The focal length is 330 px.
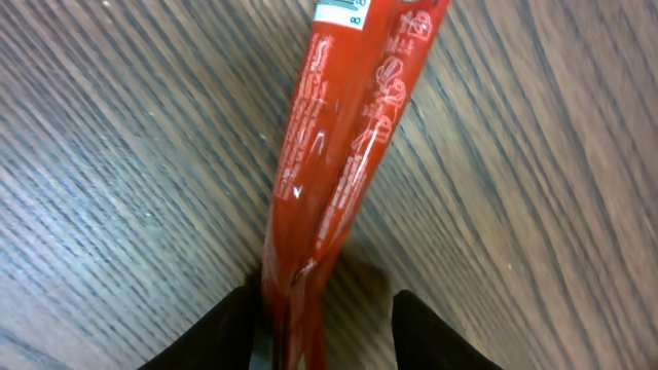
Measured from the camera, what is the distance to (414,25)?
69 millimetres

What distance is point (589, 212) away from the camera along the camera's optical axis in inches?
4.24

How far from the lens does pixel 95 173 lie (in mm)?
86

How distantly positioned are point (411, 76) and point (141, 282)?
0.295 feet

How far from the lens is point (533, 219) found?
10.6 centimetres

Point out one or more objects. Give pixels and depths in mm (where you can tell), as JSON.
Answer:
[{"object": "white label", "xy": [344, 10]}, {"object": "red packet", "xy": [350, 154], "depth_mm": 72}]

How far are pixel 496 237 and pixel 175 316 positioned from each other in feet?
0.330

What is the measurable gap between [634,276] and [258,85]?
0.463ft

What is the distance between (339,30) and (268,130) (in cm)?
3.2

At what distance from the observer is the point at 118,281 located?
0.093 m

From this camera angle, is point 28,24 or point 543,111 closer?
point 28,24

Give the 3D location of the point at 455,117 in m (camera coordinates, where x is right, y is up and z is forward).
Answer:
(0.037, 0.019, 0.095)

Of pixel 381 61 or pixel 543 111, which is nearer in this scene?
pixel 381 61

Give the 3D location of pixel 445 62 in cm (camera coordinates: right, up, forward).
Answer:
(3.3, 3.4, 9.2)

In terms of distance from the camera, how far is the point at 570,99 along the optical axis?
0.324 ft

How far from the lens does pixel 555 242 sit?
108mm

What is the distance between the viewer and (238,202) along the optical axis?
0.093 m
